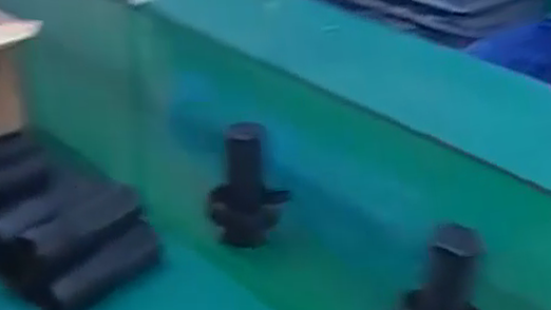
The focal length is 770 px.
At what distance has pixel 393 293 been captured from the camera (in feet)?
3.035

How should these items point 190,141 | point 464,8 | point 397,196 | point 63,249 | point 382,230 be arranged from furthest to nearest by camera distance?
point 464,8 → point 190,141 → point 397,196 → point 382,230 → point 63,249

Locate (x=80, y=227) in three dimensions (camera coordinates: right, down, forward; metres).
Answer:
(-0.237, 0.088, 0.919)

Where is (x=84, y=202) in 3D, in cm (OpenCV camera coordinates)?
(-23.8, 6.0, 94.5)

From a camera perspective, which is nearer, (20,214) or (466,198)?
(20,214)

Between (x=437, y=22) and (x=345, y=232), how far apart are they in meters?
1.337

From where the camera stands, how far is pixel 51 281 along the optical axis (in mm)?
891

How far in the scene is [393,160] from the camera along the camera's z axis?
1515mm

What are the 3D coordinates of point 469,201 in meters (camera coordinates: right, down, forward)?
(0.343, 0.084, 1.376)

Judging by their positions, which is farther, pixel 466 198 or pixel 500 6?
pixel 500 6

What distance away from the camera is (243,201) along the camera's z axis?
1063 mm

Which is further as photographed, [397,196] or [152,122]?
[152,122]

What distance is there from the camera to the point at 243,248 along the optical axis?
42.54 inches

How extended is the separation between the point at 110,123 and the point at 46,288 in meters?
0.907

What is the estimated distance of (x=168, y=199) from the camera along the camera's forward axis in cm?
179.0

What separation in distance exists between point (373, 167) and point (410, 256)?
2.177 ft

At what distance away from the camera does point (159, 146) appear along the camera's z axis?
5.716 feet

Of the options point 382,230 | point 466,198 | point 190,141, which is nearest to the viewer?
point 382,230

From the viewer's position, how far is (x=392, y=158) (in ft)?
4.973

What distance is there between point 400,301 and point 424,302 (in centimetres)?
3.0

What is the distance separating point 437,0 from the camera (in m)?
2.219

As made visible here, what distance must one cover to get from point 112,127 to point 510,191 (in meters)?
0.910

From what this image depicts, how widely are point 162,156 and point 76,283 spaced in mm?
862
